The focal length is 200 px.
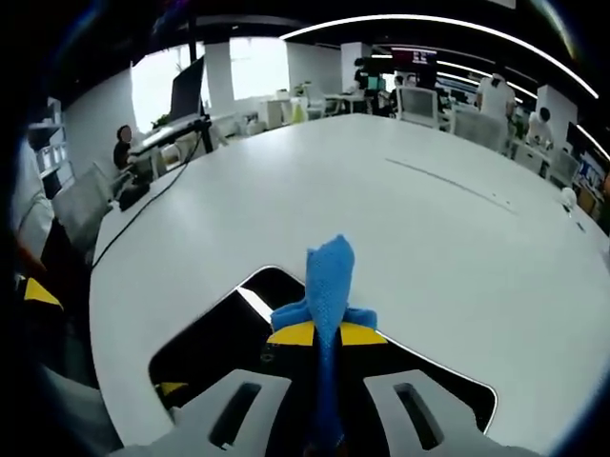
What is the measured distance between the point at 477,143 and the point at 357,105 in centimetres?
277.3

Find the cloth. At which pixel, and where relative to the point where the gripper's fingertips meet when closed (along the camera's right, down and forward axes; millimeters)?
(328, 280), offset (-4, -28, -11)

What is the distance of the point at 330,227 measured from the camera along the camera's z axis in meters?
0.222

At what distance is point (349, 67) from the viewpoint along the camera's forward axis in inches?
172.01

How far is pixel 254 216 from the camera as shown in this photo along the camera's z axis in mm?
246

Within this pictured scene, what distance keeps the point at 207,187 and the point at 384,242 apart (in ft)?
1.041

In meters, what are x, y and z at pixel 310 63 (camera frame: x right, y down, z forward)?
(-0.162, -4.651, 4.041)

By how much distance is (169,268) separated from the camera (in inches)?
7.22

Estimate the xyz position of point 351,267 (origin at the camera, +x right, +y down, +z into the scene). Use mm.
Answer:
(23, 22, 130)

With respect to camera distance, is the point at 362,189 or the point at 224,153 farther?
the point at 224,153

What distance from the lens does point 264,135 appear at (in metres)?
0.603

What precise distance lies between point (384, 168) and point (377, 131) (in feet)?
1.098

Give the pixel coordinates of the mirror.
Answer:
(220, 343)

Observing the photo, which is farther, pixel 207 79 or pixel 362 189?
pixel 207 79

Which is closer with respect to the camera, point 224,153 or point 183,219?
point 183,219

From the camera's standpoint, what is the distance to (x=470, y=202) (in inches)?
9.96

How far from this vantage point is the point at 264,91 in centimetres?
382.3

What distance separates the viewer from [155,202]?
316 mm

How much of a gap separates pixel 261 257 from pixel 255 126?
445.1 cm
